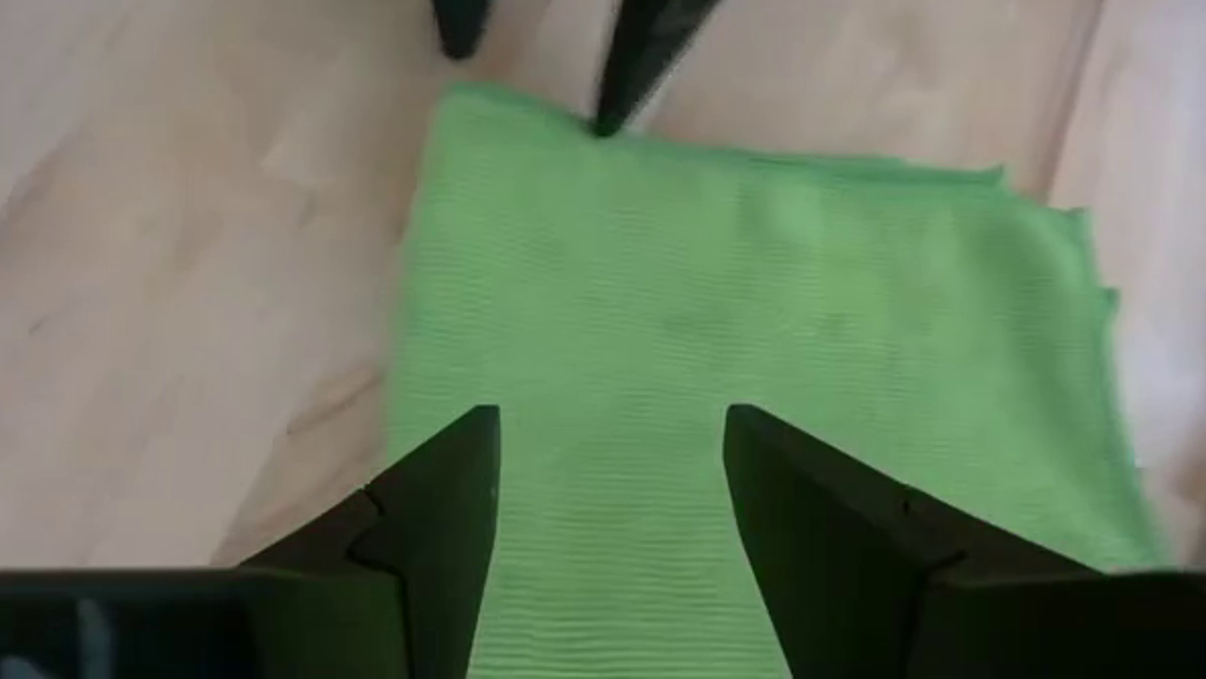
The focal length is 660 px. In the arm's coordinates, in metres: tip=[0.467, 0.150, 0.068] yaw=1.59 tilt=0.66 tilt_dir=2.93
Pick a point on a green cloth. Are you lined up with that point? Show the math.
Green cloth: pixel (653, 281)
Going straight down, the gripper lands at: (550, 459)
Gap right in the image ≈ 0.031 m
Gap up in the image ≈ 0.052 m
Image right, in the arm's axes = (cos(yaw), sin(yaw)) = (cos(1.59), sin(1.59)) = (-0.019, 1.000)
Image up, in the arm's axes = (-sin(yaw), cos(yaw)) = (-1.000, -0.019)
Move = gap right × image right + gap up × image up = 0.031 × (-0.019, 1.000) + 0.052 × (-1.000, -0.019) = (-0.053, 0.030) m
New position = tip + move = (0.467, 0.150) + (-0.053, 0.030) = (0.414, 0.180) m
Length of the move = √((-0.053)² + 0.030²) = 0.061 m
Lined up (within 0.02 m)? 0.061 ≥ 0.02, so no
